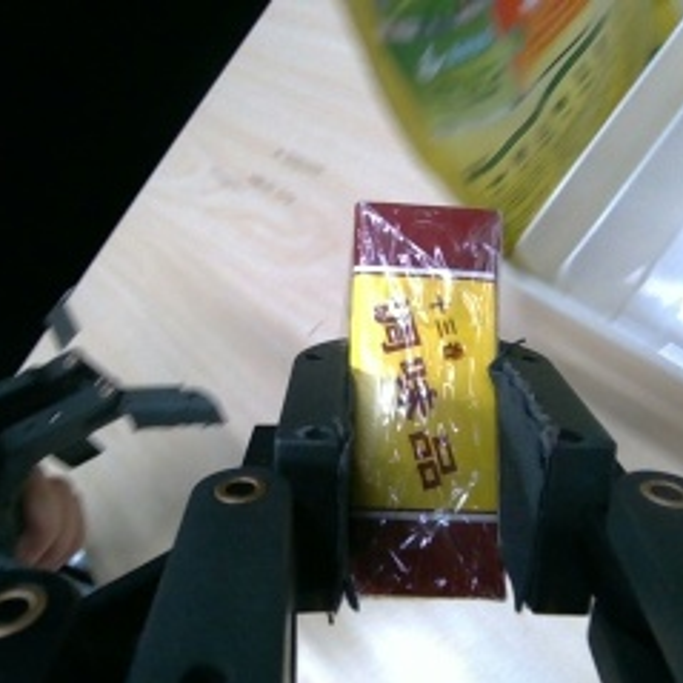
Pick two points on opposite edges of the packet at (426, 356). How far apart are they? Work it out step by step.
Physical span ≈ 6.8 cm
Edge pixels: (425, 206), (428, 595)
Span in the image = sqrt((428 - 425)^2 + (595 - 206)^2) = 389 px
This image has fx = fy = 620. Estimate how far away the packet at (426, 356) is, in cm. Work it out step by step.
Distance from the camera = focal length * physical span / span in the image = 620 * 6.8 / 389 = 10.8 cm
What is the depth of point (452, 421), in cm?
10.1
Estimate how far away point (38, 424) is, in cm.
25.0
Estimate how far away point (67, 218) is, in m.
0.89
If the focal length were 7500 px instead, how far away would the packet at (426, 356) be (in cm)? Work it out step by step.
Distance from the camera = focal length * physical span / span in the image = 7500 * 6.8 / 389 = 131.1 cm
